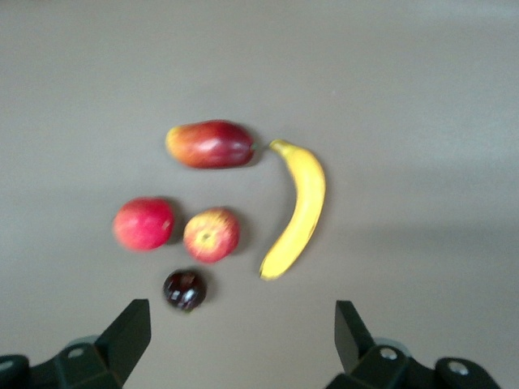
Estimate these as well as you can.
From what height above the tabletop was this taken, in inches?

17.4

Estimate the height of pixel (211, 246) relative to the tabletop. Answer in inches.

2.5

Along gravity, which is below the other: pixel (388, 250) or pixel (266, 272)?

pixel (388, 250)

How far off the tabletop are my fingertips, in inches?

11.4

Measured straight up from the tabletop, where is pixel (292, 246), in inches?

1.5

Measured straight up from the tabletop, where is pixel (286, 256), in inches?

1.5

